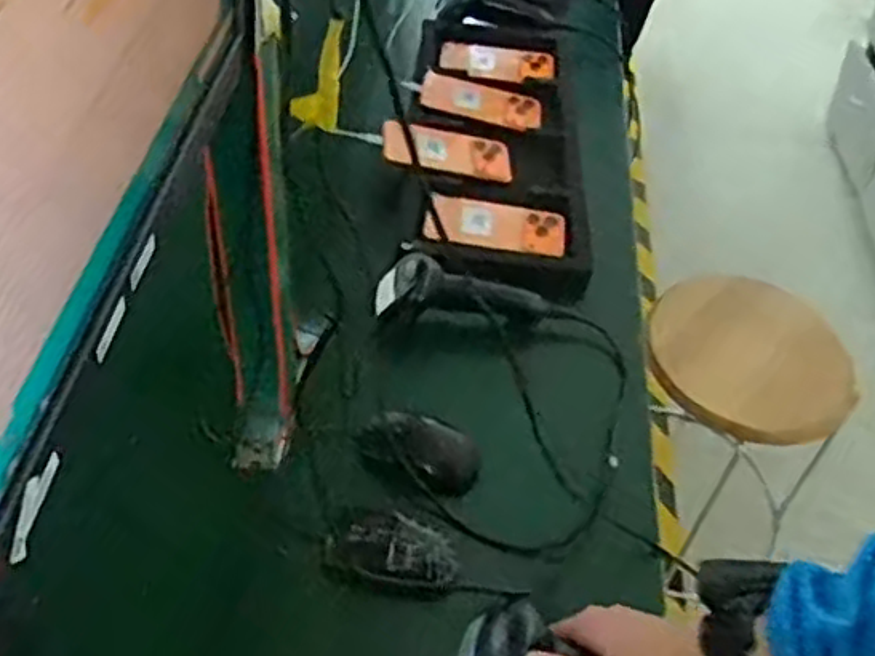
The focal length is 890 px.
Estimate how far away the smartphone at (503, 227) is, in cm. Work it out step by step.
Edge pixels: (423, 220), (568, 243)
Physical size parallel to the image plane ≈ 17.5 cm
Apparent size = √((568 - 423)² + (243 - 220)²) = 147 px
Depth = focal length · physical size / apparent size = 890 · 17.5 / 147 = 106.0 cm
